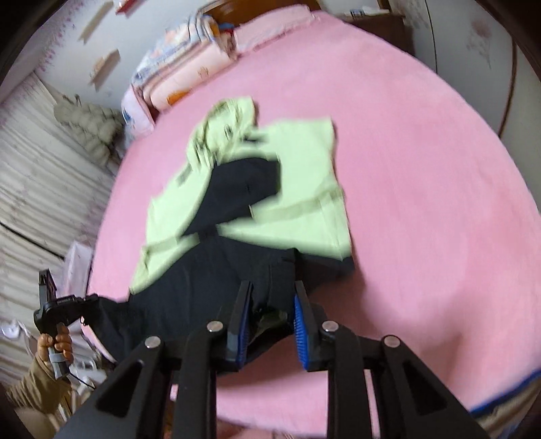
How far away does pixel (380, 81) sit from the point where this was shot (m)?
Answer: 0.366 m
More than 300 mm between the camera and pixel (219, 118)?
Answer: Yes
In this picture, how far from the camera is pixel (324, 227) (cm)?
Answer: 29.3 cm
